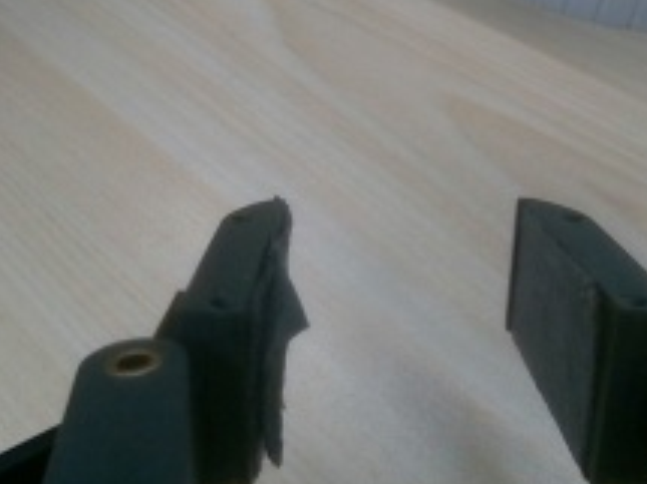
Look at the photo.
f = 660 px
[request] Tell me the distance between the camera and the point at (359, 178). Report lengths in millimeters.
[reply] 167 millimeters
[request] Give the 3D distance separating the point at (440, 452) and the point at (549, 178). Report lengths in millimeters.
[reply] 75 millimeters
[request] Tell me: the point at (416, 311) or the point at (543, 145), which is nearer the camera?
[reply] the point at (416, 311)
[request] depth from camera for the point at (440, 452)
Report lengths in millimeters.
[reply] 127 millimeters
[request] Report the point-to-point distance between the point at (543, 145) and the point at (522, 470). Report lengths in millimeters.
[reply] 84 millimeters
